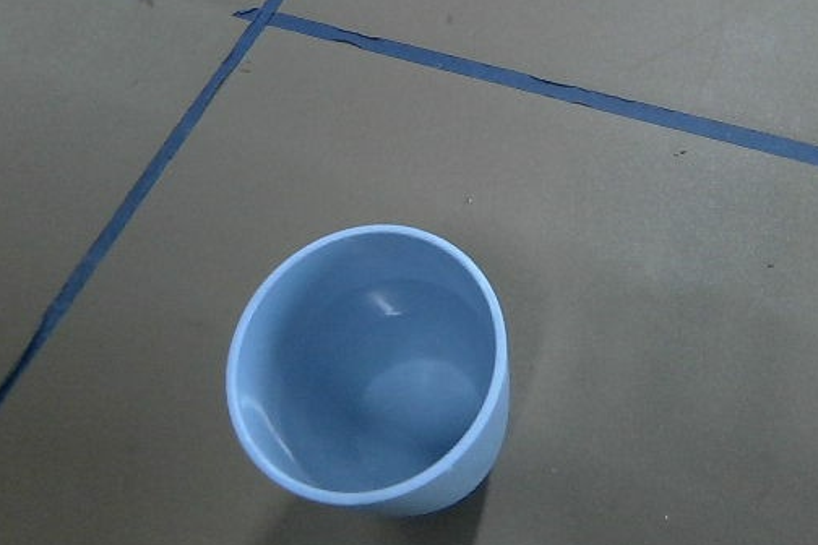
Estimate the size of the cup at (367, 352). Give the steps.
True size ~ 7.8 cm
Edges: (367, 226), (367, 508)
Size in pixels = 508 - 226 = 282 px
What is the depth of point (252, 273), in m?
0.341
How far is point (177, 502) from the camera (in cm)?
29.5
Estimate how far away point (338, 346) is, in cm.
26.0
